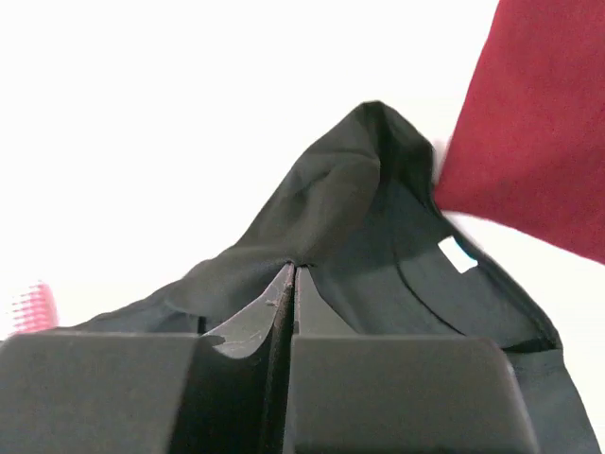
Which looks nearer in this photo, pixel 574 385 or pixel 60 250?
pixel 574 385

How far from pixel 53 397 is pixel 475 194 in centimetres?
24.6

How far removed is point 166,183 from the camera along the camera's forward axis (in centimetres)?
42.4

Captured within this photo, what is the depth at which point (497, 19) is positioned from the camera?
220 millimetres

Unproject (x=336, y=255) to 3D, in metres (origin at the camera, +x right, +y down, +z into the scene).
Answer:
(0.020, 0.026, 0.303)

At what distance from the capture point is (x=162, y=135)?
0.423 m

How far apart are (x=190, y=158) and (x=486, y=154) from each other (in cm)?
29.7

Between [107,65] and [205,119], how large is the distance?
0.445ft

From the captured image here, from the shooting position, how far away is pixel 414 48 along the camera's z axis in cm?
27.8

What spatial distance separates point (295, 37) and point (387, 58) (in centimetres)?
9.1

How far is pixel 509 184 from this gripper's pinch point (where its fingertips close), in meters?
0.157

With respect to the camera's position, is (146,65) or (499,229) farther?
(146,65)

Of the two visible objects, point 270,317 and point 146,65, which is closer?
point 270,317

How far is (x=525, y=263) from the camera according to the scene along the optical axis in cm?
25.1

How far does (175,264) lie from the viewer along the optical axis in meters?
0.426

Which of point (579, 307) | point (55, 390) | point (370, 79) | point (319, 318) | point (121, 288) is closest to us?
point (55, 390)

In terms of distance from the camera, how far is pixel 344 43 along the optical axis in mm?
305

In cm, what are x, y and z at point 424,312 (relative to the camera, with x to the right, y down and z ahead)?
(8.8, 6.8, 28.6)

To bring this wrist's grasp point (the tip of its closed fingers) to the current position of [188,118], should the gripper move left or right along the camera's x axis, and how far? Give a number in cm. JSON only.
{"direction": "left", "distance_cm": 12.7}

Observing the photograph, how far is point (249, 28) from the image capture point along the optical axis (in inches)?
13.84

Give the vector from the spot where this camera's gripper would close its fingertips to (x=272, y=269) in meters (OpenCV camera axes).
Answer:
(-0.017, 0.007, 0.069)

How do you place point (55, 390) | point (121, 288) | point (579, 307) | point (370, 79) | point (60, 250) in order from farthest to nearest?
point (60, 250) → point (121, 288) → point (370, 79) → point (579, 307) → point (55, 390)

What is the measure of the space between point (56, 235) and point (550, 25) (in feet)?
2.097

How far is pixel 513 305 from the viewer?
0.254 meters

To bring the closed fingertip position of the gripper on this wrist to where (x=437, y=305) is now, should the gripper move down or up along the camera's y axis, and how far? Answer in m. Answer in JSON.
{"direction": "down", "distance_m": 0.043}

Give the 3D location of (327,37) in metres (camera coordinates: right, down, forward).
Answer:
(0.014, -0.159, 0.313)

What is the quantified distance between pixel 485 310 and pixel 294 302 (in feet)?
0.678
